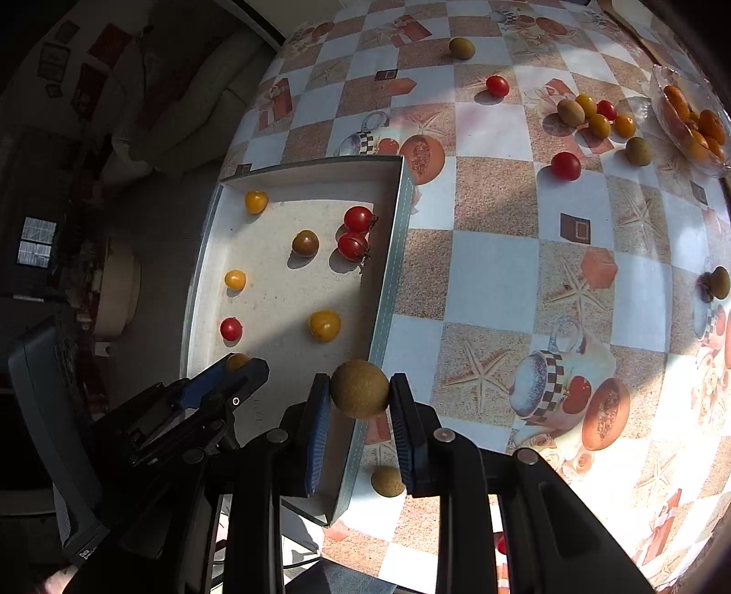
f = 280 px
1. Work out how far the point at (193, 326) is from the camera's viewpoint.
Seen from the camera, the point at (193, 326) lies at a depth of 26.7 cm.
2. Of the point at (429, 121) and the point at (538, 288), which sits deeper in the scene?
For the point at (429, 121) versus the point at (538, 288), the deeper object is the point at (429, 121).
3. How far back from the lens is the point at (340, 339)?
The camera is separated from the point at (340, 339) by 21.8 cm.
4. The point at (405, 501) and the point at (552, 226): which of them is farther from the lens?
Of the pair the point at (405, 501) and the point at (552, 226), the one farther out is the point at (405, 501).
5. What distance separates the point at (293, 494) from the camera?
In this image, the depth of the point at (293, 494) is roughly 6.6 cm.
